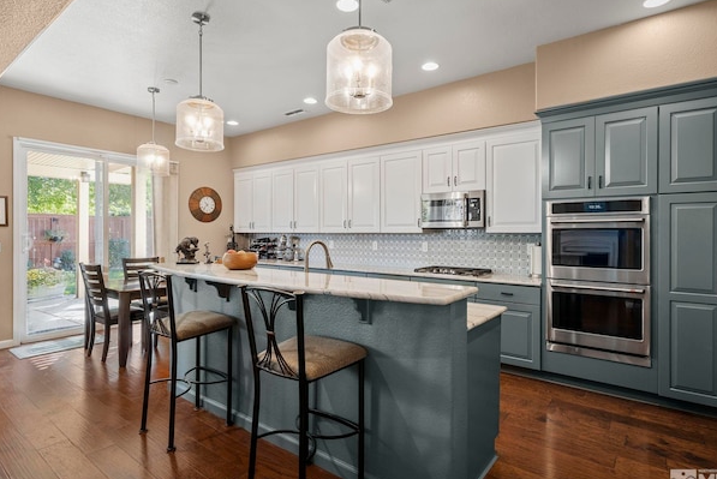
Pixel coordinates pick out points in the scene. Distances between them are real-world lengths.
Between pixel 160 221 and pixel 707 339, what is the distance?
623cm

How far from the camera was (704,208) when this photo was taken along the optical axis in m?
2.83

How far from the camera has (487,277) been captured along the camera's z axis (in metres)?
3.86

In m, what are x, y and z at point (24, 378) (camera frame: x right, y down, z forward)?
(-2.99, 1.25, 3.57)

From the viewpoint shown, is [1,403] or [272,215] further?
[272,215]

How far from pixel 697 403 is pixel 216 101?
558 centimetres

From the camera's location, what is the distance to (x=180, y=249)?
338 cm

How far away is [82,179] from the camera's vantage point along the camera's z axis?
5.17 metres

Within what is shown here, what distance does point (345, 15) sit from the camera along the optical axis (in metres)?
2.98

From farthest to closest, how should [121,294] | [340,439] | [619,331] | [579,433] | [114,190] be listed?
[114,190]
[121,294]
[619,331]
[579,433]
[340,439]

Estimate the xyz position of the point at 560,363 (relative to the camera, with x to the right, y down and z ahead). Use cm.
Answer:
(173, 106, 340)

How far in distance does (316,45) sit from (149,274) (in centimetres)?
235

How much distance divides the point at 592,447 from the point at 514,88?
3114 mm

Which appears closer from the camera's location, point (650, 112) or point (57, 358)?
point (650, 112)

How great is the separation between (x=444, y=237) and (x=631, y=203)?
1.96m

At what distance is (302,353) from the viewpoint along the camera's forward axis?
1.74 meters

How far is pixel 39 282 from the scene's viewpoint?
4.85m

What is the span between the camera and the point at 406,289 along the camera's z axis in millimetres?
1881

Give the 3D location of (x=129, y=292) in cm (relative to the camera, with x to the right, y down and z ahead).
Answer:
(-226, 52, 391)

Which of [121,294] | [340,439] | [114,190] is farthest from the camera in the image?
[114,190]

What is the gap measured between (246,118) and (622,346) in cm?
518

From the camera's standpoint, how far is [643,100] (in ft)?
9.94

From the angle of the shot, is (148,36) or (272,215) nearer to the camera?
(148,36)
